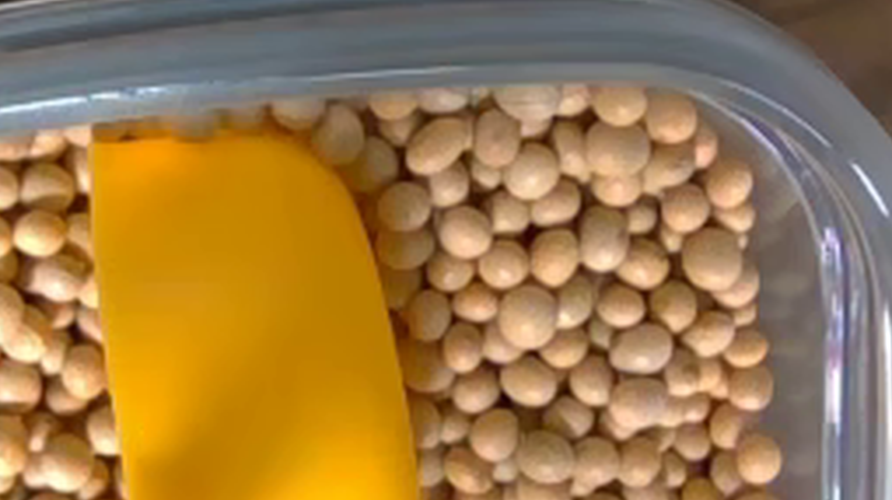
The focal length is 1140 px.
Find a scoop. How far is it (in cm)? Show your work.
Position in the image: (246, 316)
Opposite edges: (124, 466), (408, 428)
Span in pixels = sqrt((408 - 124)^2 + (466 - 428)^2) = 287 px
Actual span: about 3.4 cm
Depth = focal length * actual span / span in pixels = 1140 * 3.4 / 287 = 13.5 cm
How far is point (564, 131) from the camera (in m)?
0.137
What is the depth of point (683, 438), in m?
0.148
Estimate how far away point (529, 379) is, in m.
0.145
